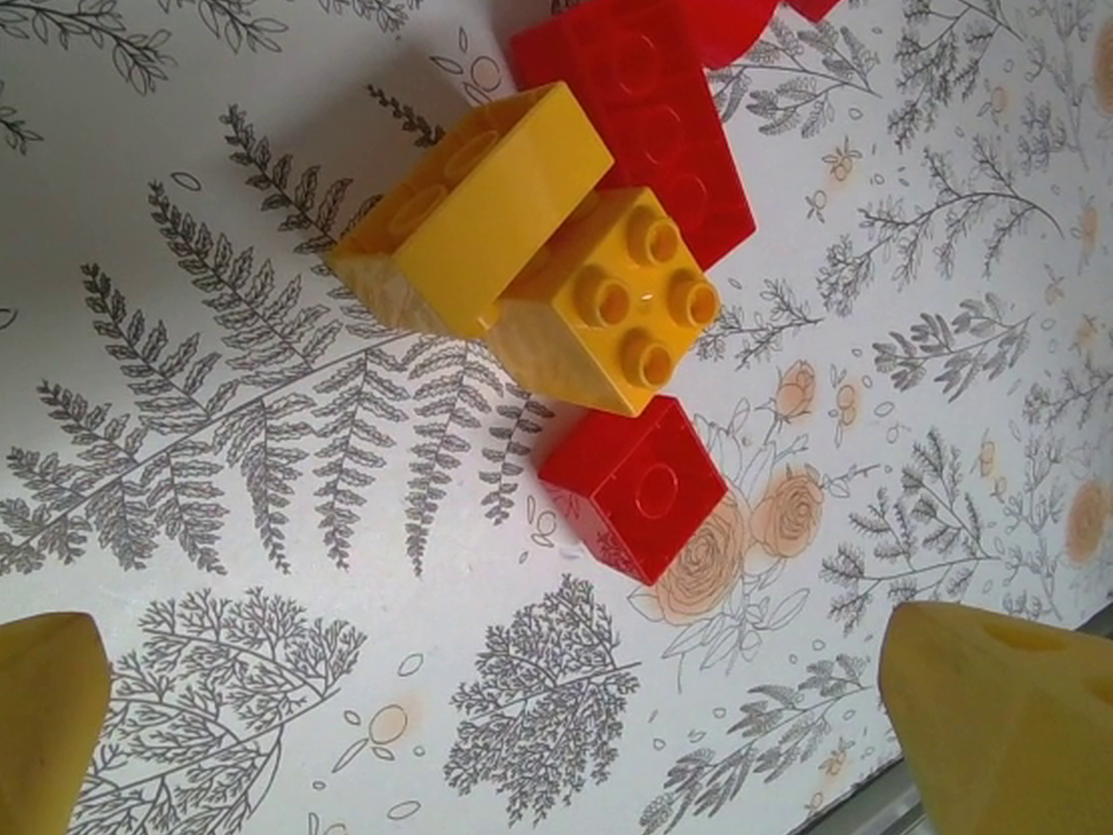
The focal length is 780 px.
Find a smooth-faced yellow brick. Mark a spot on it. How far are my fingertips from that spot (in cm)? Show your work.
Where the fingertips would meet: pixel (493, 642), depth ≈ 9.4 cm
Smooth-faced yellow brick: pixel (472, 203), depth ≈ 13.4 cm
Ahead = object depth - fingertip depth = 13.4 - 9.4 = 4.0 cm
Right of the fingertips ≈ -0.3 cm
Down from the fingertips ≈ -6.0 cm
Straight-line distance = sqrt(ahead^2 + right^2 + down^2) = sqrt(4.0^2 + (-0.3)^2 + (-6.0)^2) = 7.2 cm
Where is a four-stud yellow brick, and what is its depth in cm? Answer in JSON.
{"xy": [606, 300], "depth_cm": 14.1}
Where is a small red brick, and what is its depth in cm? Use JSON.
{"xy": [648, 486], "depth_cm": 17.6}
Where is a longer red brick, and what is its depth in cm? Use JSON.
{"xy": [642, 95], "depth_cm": 16.4}
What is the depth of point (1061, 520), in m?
0.34
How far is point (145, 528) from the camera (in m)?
0.14
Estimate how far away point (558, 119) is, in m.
0.14
